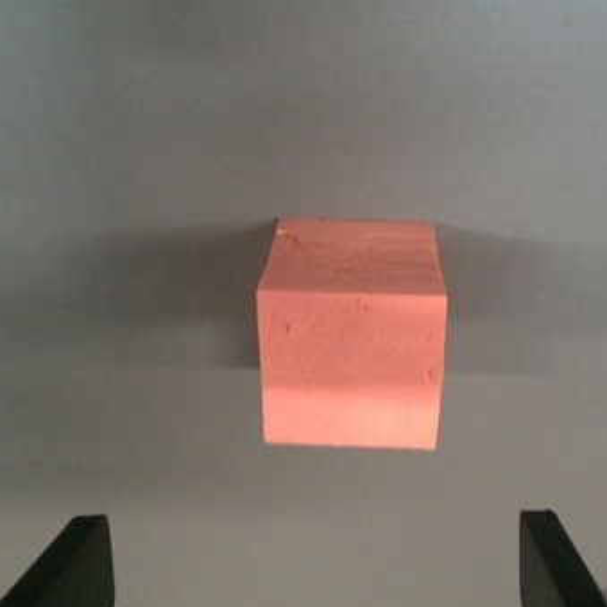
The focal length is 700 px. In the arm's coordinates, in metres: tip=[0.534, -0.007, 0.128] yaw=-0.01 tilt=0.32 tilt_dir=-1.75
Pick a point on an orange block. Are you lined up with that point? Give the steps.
Orange block: pixel (351, 289)
Where the gripper would land: (338, 364)
Error right in the image ≈ 0.005 m
Error up in the image ≈ 0.025 m
Image right, in the arm's axes = (cos(yaw), sin(yaw)) = (cos(-0.01), sin(-0.01)) = (1.000, -0.010)
Image up, in the arm's axes = (-sin(yaw), cos(yaw)) = (0.010, 1.000)
Move = error right × image right + error up × image up = 0.005 × (1.000, -0.010) + 0.025 × (0.010, 1.000) = (0.005, 0.025) m
Target = tip + move = (0.534, -0.007) + (0.005, 0.025) = (0.539, 0.018) m
Distance to move = √(0.005² + 0.025²) = 0.025 m
Lined up (within 0.02 m)? 0.025 ≥ 0.02, so no
